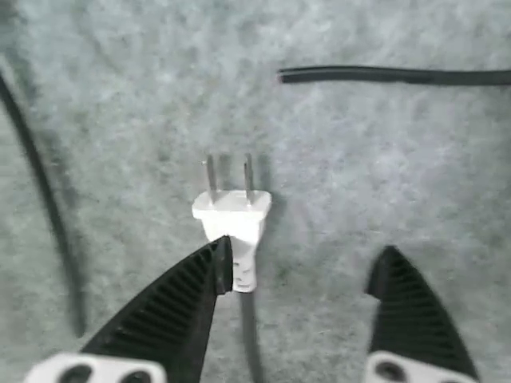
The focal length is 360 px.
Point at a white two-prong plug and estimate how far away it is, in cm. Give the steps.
Pixel: (233, 213)
Edges: (193, 214), (263, 227)
Apparent span = √((263 - 193)² + (227 - 214)²) = 71 px
Physical span ≈ 2.4 cm
Depth = focal length × physical span / apparent span = 360 × 2.4 / 71 = 12.2 cm
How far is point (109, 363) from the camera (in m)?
0.07
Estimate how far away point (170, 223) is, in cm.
13.0
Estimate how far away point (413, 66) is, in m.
0.10
